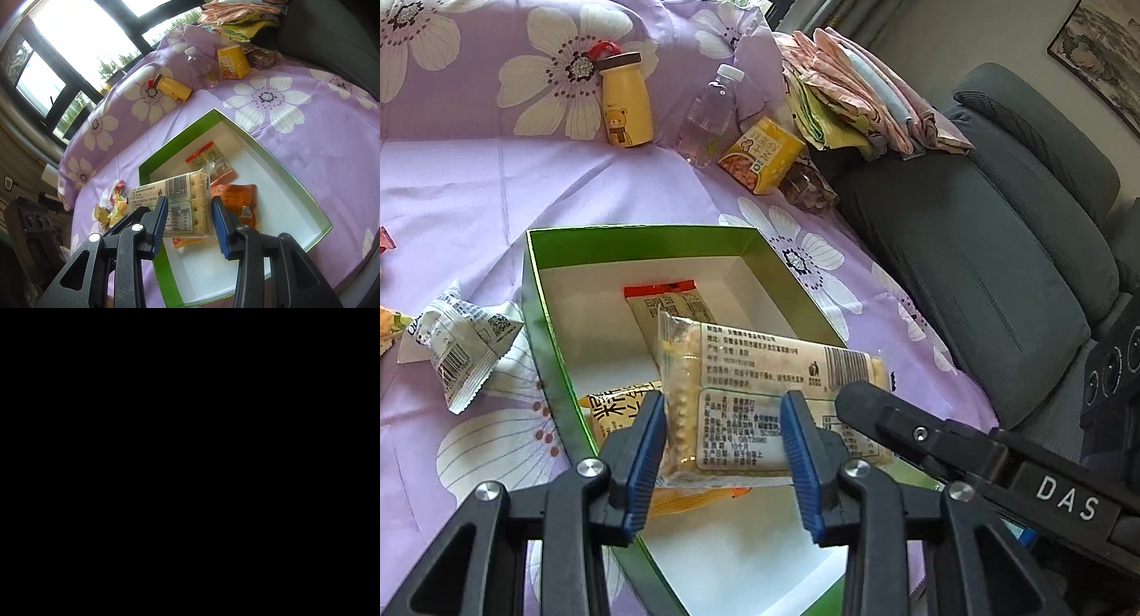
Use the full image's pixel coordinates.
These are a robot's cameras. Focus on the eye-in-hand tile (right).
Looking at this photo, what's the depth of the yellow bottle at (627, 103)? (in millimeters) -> 398 mm.
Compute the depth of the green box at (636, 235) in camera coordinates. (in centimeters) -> 23.9 cm.
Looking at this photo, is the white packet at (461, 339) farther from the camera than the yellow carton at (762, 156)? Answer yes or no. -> No.
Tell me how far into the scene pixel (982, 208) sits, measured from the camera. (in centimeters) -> 65.5 cm.
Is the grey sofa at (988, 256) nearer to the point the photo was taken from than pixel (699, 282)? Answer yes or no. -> No.
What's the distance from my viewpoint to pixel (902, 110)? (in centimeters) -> 58.4 cm.
